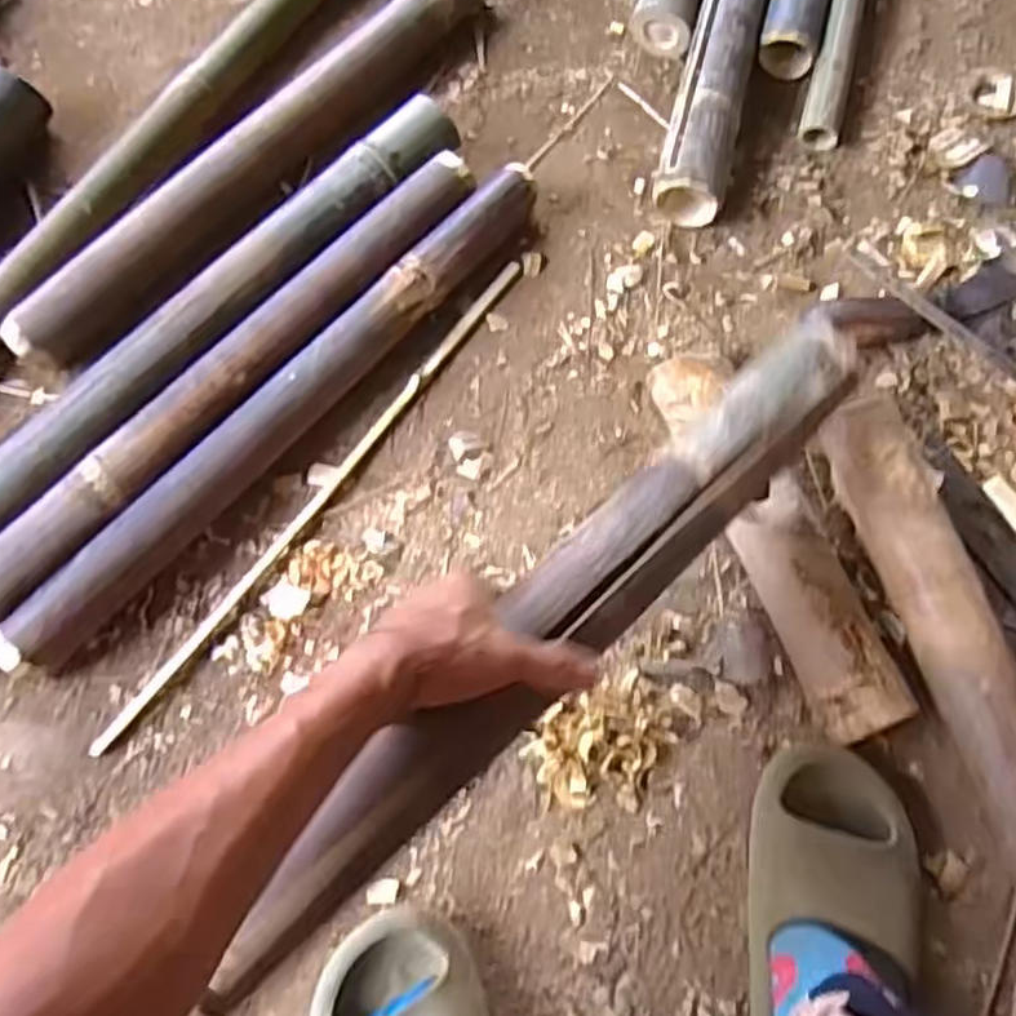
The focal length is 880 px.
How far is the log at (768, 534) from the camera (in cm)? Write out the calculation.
Edges: (684, 356), (876, 735)
Actual span ≈ 33.3 cm
Span in the image = √((876 - 684)² + (735 - 356)²) = 425 px
Distance = focal length × actual span / span in the image = 880 × 33.3 / 425 = 69.0 cm
